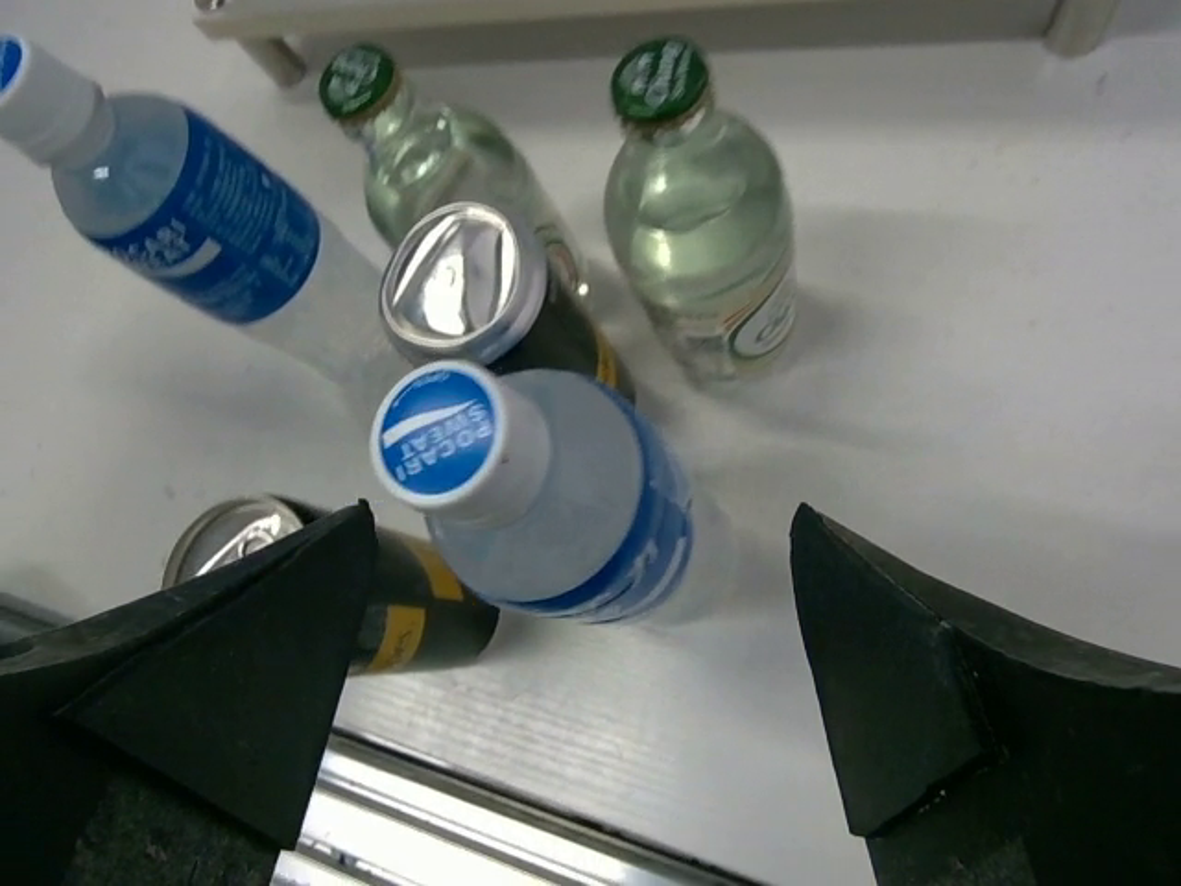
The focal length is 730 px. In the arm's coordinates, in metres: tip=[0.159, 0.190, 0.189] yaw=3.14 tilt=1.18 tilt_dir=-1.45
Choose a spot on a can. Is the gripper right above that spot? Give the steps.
Can: at (425, 622)
Where the gripper would land: (615, 545)
Offset right in the picture ≈ -0.100 m
Offset up in the picture ≈ -0.013 m
Picture right, in the arm's axes = (cos(yaw), sin(yaw)) = (cos(3.14), sin(3.14)) = (-1.000, 0.002)
Picture up, in the arm's axes = (-sin(yaw), cos(yaw)) = (-0.002, -1.000)
Move = offset right × picture right + offset up × picture up = -0.100 × (-1.000, 0.002) + (-0.013) × (-0.002, -1.000) = (0.100, 0.013) m
Target = tip + move = (0.159, 0.190) + (0.100, 0.013) = (0.259, 0.203) m
Length of the move = √(0.100² + 0.013²) = 0.101 m
Lined up (within 0.02 m)? 0.101 ≥ 0.02, so no
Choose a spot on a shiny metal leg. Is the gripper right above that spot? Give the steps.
Shiny metal leg: at (1084, 28)
Where the gripper would land: (615, 545)
Offset right in the picture ≈ 0.177 m
Offset up in the picture ≈ 0.245 m
Picture right, in the arm's axes = (cos(yaw), sin(yaw)) = (cos(3.14), sin(3.14)) = (-1.000, 0.002)
Picture up, in the arm's axes = (-sin(yaw), cos(yaw)) = (-0.002, -1.000)
Move = offset right × picture right + offset up × picture up = 0.177 × (-1.000, 0.002) + 0.245 × (-0.002, -1.000) = (-0.177, -0.245) m
Target = tip + move = (0.159, 0.190) + (-0.177, -0.245) = (-0.018, -0.055) m
Length of the move = √((-0.177)² + (-0.245)²) = 0.302 m
Lined up (within 0.02 m)? 0.302 ≥ 0.02, so no
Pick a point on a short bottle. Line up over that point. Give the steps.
Short bottle: at (694, 203)
Where the gripper would land: (615, 545)
Offset right in the picture ≈ 0.018 m
Offset up in the picture ≈ 0.106 m
Picture right, in the arm's axes = (cos(yaw), sin(yaw)) = (cos(3.14), sin(3.14)) = (-1.000, 0.002)
Picture up, in the arm's axes = (-sin(yaw), cos(yaw)) = (-0.002, -1.000)
Move = offset right × picture right + offset up × picture up = 0.018 × (-1.000, 0.002) + 0.106 × (-0.002, -1.000) = (-0.018, -0.106) m
Target = tip + move = (0.159, 0.190) + (-0.018, -0.106) = (0.141, 0.084) m
Length of the move = √((-0.018)² + (-0.106)²) = 0.108 m
Lined up already (within 0.02 m)? 0.108 ≥ 0.02, so no
